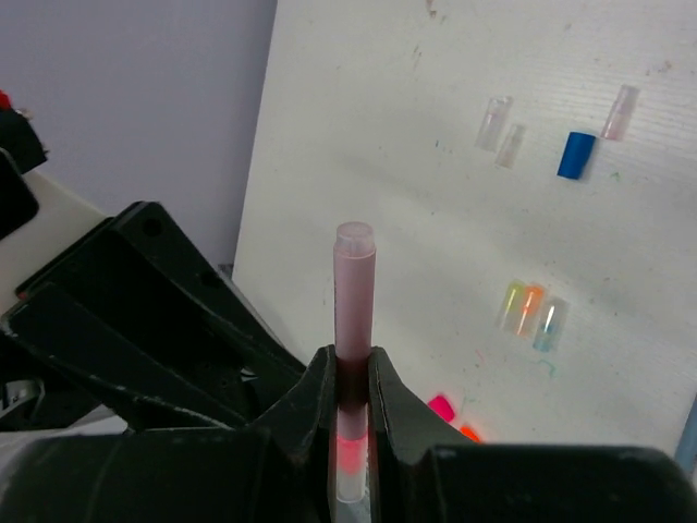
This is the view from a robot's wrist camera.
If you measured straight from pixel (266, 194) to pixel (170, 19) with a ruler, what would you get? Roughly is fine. It comes to 26cm.
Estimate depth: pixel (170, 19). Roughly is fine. Somewhere near 56cm.
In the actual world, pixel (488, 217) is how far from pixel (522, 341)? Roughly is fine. About 11cm apart.
